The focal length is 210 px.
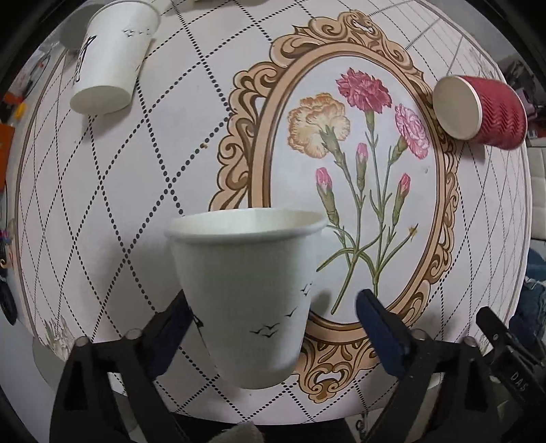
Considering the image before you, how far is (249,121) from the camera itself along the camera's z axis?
10.6 cm

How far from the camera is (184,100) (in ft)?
0.331

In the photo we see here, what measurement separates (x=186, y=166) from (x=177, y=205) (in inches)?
0.88

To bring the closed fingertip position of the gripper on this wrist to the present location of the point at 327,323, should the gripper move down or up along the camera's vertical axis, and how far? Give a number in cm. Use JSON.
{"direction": "down", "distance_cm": 2.4}

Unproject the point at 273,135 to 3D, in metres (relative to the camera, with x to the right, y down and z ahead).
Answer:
(0.000, -0.053, 0.107)

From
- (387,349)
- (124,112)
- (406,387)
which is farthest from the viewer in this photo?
(124,112)

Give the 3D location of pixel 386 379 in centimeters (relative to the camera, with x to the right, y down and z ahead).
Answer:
(9.9, 13.2, 13.1)

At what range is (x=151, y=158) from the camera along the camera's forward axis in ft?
0.337

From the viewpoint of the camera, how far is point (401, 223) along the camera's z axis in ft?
0.387

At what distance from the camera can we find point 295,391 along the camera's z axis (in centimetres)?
12.3

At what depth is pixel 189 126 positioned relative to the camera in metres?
0.103

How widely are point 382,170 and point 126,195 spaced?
0.520 feet

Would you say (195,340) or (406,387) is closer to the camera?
(406,387)

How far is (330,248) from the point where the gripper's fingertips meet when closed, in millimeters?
43

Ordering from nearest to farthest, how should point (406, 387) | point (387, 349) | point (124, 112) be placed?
point (406, 387) < point (387, 349) < point (124, 112)

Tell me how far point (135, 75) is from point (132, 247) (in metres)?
0.116

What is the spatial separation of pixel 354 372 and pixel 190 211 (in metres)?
0.162

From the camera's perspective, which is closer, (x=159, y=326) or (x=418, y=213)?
(x=159, y=326)

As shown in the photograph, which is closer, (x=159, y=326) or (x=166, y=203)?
(x=159, y=326)

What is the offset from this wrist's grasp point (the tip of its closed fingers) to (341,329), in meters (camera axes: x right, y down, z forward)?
(0.043, 0.030, -0.010)

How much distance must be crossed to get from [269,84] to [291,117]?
0.089 feet

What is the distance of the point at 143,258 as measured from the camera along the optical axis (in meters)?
0.107

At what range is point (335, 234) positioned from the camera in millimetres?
115

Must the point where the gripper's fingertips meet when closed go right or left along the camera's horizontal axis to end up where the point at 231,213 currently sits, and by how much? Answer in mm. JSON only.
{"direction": "left", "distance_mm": 22}

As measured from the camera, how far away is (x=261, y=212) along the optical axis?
108 millimetres

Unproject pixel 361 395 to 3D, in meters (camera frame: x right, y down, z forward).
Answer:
(0.077, 0.146, 0.130)

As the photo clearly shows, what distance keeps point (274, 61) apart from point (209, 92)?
0.047 meters
